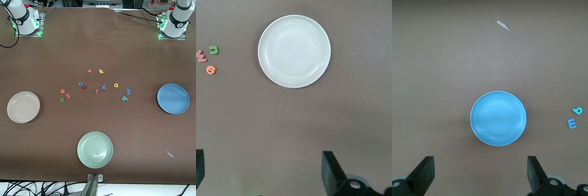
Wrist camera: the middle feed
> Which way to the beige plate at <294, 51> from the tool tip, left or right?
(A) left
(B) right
B
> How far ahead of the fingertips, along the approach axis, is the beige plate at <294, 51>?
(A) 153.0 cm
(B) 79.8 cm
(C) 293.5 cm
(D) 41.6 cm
D
